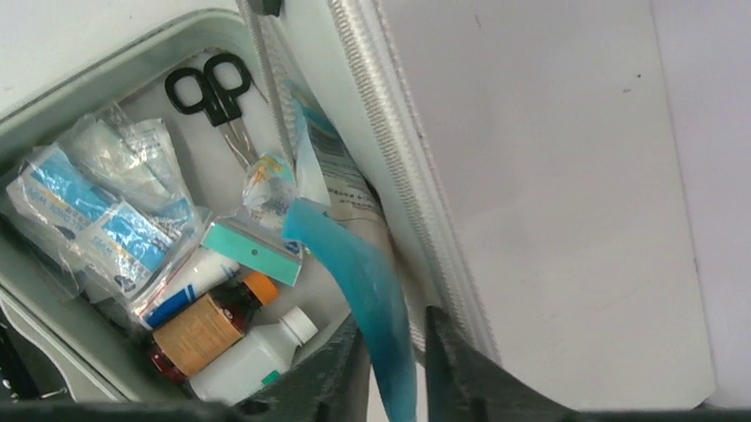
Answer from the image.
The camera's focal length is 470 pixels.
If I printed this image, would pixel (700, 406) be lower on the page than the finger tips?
Yes.
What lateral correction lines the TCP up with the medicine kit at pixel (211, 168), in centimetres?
It's 15.3 centimetres to the left.
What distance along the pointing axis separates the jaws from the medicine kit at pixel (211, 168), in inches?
Close to 8.6 inches.
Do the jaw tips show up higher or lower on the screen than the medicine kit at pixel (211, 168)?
The jaw tips are lower in the photo.
